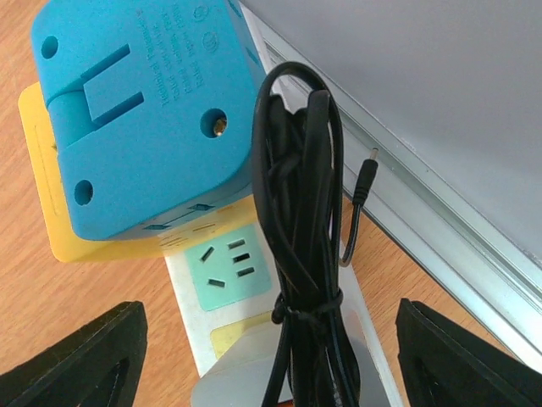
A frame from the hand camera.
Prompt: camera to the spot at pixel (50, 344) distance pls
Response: 194 mm.

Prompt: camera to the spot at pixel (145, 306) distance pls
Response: 185 mm.

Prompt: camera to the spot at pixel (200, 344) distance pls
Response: 145 mm.

